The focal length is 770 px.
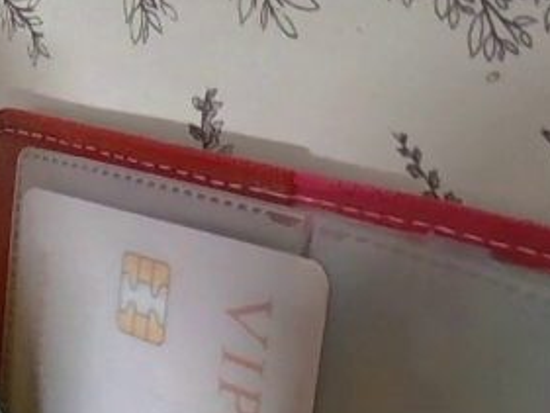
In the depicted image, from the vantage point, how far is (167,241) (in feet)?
0.348

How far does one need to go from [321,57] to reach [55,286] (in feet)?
0.186

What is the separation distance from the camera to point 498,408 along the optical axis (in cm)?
8.4

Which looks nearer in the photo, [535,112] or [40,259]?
[535,112]

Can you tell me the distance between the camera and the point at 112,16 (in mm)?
110

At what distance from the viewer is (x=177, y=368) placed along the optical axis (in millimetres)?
107

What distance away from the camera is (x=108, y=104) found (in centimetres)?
11.2

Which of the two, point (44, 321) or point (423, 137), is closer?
point (423, 137)

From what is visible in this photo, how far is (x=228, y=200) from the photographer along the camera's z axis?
3.97 inches

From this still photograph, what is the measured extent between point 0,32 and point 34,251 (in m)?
0.036

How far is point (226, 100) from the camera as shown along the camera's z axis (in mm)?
101

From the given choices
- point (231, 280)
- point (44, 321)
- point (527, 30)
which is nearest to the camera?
point (527, 30)

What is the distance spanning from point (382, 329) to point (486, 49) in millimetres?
34

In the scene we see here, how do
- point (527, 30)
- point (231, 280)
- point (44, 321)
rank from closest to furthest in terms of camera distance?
1. point (527, 30)
2. point (231, 280)
3. point (44, 321)

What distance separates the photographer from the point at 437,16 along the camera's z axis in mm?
84

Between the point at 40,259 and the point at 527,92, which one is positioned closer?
the point at 527,92

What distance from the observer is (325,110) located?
92 mm

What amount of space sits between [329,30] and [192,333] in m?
0.045

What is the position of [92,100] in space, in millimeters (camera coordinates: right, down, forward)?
(-27, -16, 114)

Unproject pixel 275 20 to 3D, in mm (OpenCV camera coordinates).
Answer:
(0, -23, 95)

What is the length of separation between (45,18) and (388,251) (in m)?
0.066

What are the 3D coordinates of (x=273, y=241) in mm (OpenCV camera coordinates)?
(0, 5, 98)
